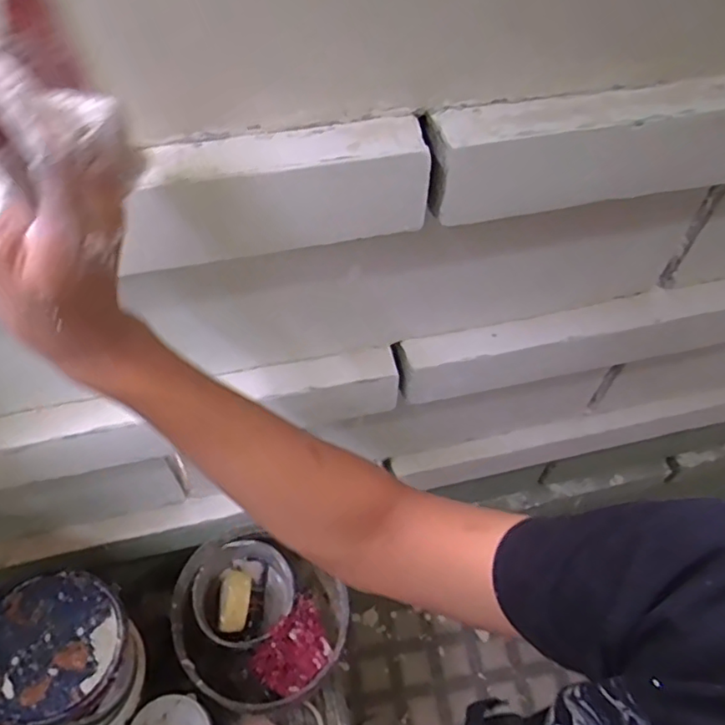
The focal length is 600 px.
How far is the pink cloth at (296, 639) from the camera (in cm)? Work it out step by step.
Endpoints: (319, 611), (261, 682)
Physical span ≈ 13.3 cm
Span in pixels = √((319 - 261)² + (682 - 611)²) = 92 px
Depth = focal length × physical span / span in pixels = 600 × 13.3 / 92 = 86.7 cm
